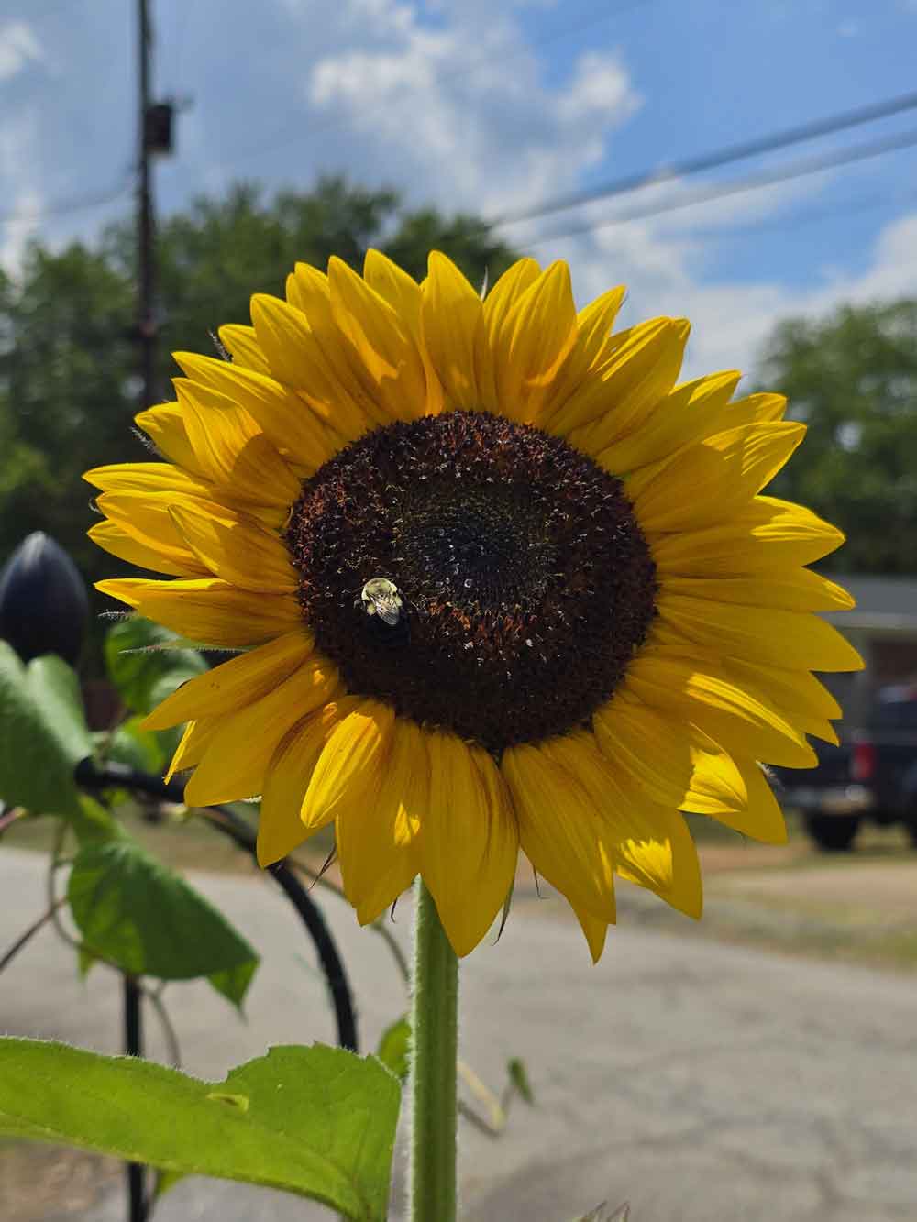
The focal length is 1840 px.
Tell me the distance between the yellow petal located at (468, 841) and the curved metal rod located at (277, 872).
0.097 m.
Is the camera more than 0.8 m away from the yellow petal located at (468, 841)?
No.
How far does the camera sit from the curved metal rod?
0.525 m.
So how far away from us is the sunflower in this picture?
0.501 m.
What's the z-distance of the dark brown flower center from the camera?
0.502 m.
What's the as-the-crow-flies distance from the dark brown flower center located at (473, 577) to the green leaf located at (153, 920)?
0.155 m.
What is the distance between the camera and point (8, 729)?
0.554 m.
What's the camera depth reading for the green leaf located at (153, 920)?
0.563 m.
